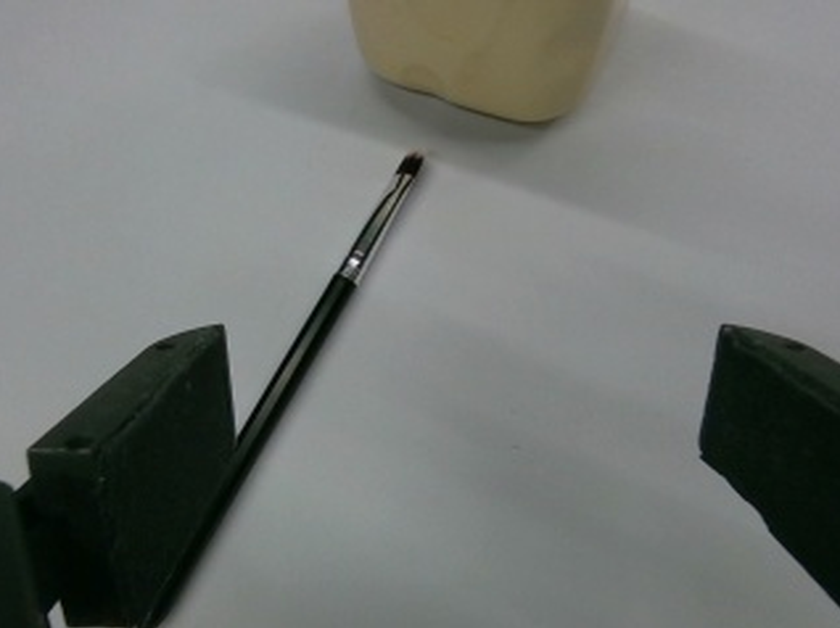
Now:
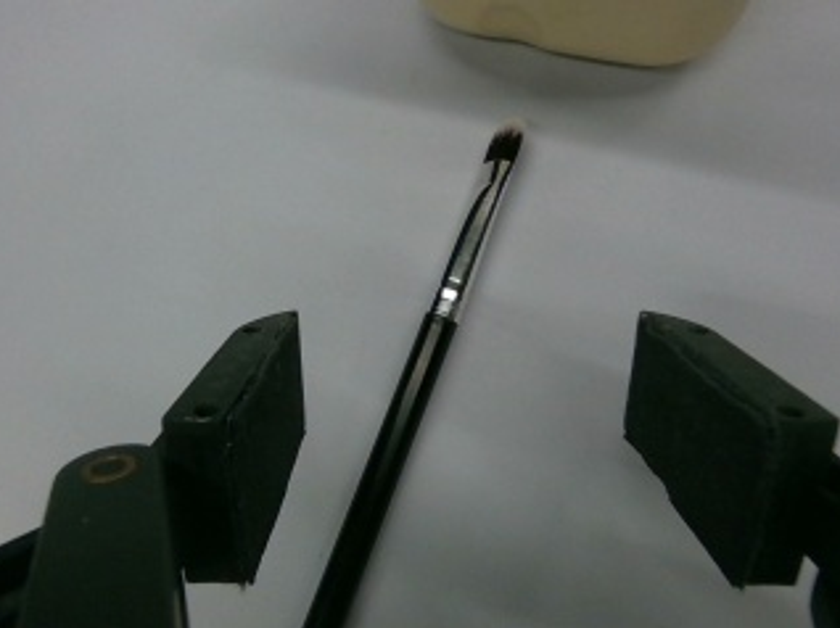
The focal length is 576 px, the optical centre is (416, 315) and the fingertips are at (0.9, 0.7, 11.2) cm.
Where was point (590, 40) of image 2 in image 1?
[479, 98]
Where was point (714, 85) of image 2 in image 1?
[571, 141]
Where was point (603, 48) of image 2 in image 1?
[489, 105]
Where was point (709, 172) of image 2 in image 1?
[558, 200]
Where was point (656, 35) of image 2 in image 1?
[522, 98]
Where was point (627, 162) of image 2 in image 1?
[500, 187]
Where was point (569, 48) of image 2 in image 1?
[467, 103]
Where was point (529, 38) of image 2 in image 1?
[438, 92]
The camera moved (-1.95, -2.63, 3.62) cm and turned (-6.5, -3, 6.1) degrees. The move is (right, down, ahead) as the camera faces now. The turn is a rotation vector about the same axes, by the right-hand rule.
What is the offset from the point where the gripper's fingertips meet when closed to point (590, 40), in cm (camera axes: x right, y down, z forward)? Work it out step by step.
In image 1: (479, 98)
Lens distortion: small
Corrected for the turn = (479, 98) rotated by (6.5, 3, -6.1) degrees = (485, 11)
Shift in x = 485 − 590 = -105 px
Pixels from centre = 485 − 416 = 69 px
Depth = (focal length × move right − pixels from centre × move ahead) / shift = (576 × (-1.95) − 69 × 3.62) / (-105) = (-1123.2 − 249.78) / (-105) = -1372.98 / (-105) = 13.1 cm
Right of the camera = (x − centre x) × depth / focal length = (590 − 416) × 13.1 / 576 = 4.0 cm
Down from the camera = (y − centre y) × depth / focal length = (40 − 315) × 13.1 / 576 = -6.3 cm
From the fingertips = (right, down, depth) − fingertips = (4.0, -6.3, 13.1) − (0.9, 0.7, 11.2) = (3.1, -7.0, 1.9) cm
Between the fingers? no
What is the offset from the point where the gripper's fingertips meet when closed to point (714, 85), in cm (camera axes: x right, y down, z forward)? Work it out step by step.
In image 1: (571, 141)
Lens distortion: small
Corrected for the turn = (571, 141) rotated by (6.5, 3, -6.1) degrees = (587, 45)
Shift in x = 587 − 714 = -127 px
Pixels from centre = 587 − 416 = 171 px
Depth = (focal length × move right − pixels from centre × move ahead) / shift = (576 × (-1.95) − 171 × 3.62) / (-127) = (-1123.2 − 619.02) / (-127) = -1742.22 / (-127) = 13.7 cm
Right of the camera = (x − centre x) × depth / focal length = (714 − 416) × 13.7 / 576 = 7.1 cm
Down from the camera = (y − centre y) × depth / focal length = (85 − 315) × 13.7 / 576 = -5.5 cm
From the fingertips = (right, down, depth) − fingertips = (7.1, -5.5, 13.7) − (0.9, 0.7, 11.2) = (6.2, -6.2, 2.5) cm
Between the fingers? no
